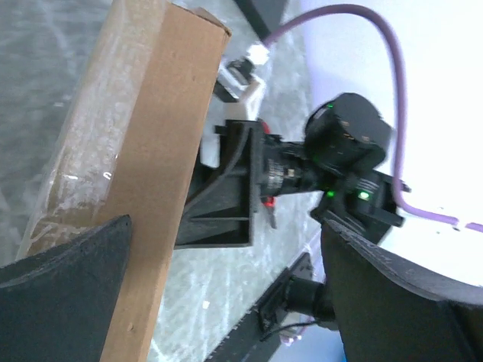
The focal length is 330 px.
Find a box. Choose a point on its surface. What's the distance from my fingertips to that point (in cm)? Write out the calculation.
Where the fingertips would meet: at (225, 224), depth: about 14.9 cm
Box: at (128, 143), depth: about 16.0 cm
Forward = object depth - fingertip depth = 16.0 - 14.9 = 1.1 cm
Right of the fingertips: about -4.8 cm
Down from the fingertips: about -3.8 cm
Total distance = sqrt(forward^2 + right^2 + down^2) = sqrt(1.1^2 + (-4.8)^2 + (-3.8)^2) = 6.2 cm
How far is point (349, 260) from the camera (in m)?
0.11
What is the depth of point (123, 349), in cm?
15.2
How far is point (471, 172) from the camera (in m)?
0.64
